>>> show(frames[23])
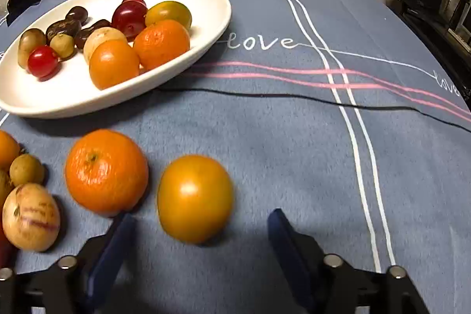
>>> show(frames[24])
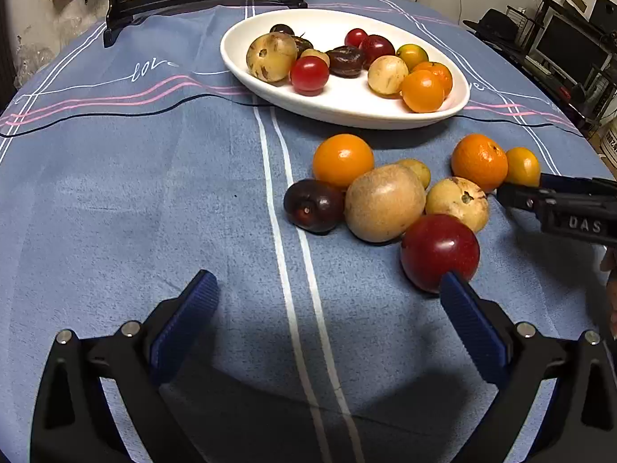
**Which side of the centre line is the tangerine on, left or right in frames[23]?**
Left.

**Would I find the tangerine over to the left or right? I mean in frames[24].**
Right.

